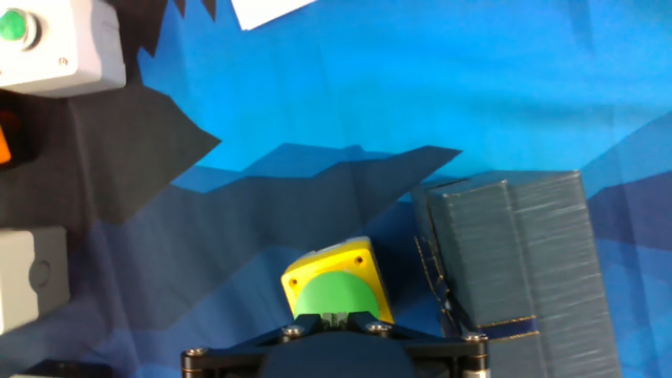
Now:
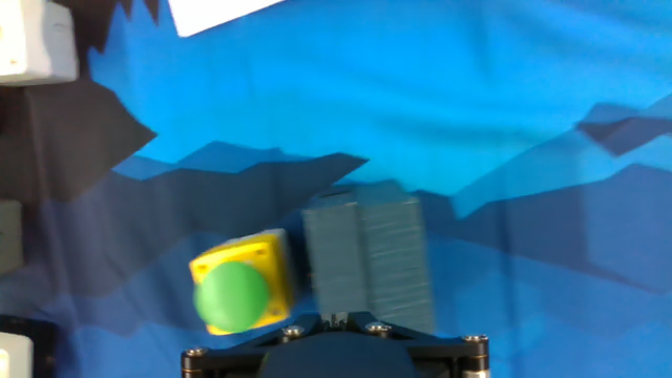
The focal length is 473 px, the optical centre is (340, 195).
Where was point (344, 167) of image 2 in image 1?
[435, 161]
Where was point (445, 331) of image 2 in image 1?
hidden
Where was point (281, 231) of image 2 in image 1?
[367, 239]
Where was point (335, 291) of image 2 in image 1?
[488, 292]
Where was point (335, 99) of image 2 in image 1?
[420, 85]
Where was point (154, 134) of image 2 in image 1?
[217, 141]
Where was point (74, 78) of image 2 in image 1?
[123, 84]
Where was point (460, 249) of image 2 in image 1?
hidden
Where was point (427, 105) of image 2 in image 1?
[526, 83]
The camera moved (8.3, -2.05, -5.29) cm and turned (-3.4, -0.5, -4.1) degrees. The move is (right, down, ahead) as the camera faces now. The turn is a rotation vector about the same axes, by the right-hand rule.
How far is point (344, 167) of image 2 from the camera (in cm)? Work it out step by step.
In image 1: (435, 161)
Lens distortion: small
Corrected for the turn = (435, 161) rotated by (3.4, 0.5, 4.1) degrees = (443, 140)
Disparity in x = 443 - 344 = 99 px
Pixels from centre = 443 - 340 = 103 px
Depth = (focal length · move right - pixels from centre · move ahead) / disparity = (473 · 8.3 - 103 · (-5.29)) / 99 = (3925.9 - (-544.87)) / 99 = 4470.77 / 99 = 45.2 cm
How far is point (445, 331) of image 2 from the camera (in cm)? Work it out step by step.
In image 1: hidden, so can't triangulate
Depth by eye ≈ 46.8 cm
